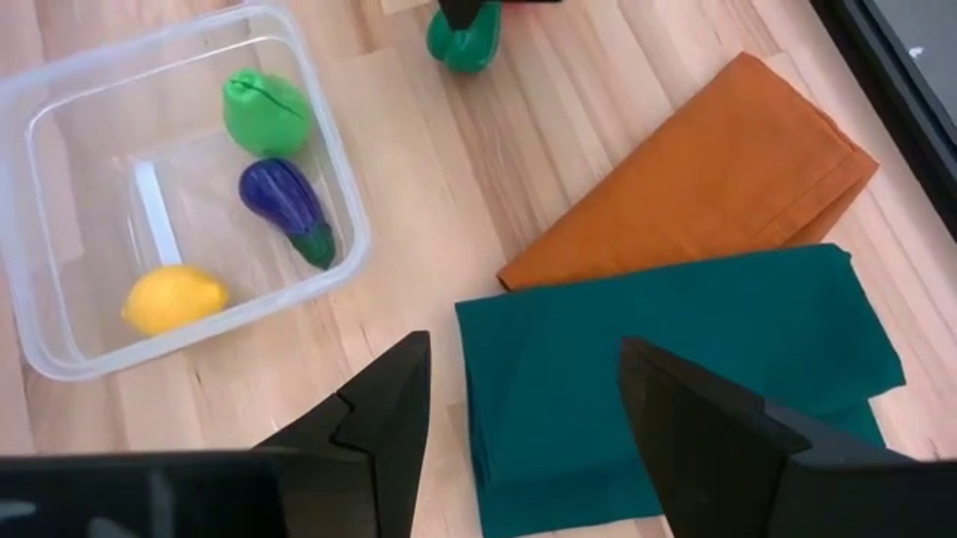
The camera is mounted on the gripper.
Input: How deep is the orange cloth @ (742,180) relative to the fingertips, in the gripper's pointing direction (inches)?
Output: 8.4in.
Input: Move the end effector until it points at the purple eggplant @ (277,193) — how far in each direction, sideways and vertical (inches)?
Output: 4.9in to the left; 0.1in up.
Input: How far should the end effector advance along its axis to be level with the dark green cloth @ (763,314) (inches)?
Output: 6.2in.
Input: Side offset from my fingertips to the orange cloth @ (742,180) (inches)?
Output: 6.3in to the right.
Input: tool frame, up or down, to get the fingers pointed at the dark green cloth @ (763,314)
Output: Down.
